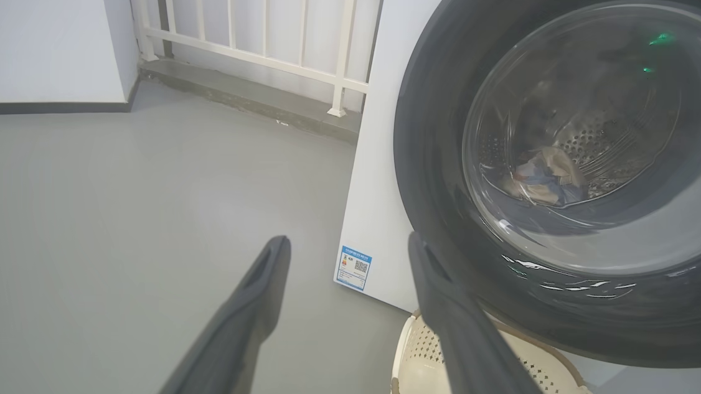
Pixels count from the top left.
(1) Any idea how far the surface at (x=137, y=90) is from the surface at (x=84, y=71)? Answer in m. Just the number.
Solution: 0.28
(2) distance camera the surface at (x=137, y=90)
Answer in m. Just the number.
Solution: 1.39
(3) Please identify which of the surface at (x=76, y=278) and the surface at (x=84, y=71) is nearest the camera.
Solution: surface at (x=76, y=278)
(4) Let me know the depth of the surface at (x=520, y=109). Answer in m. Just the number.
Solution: 0.42
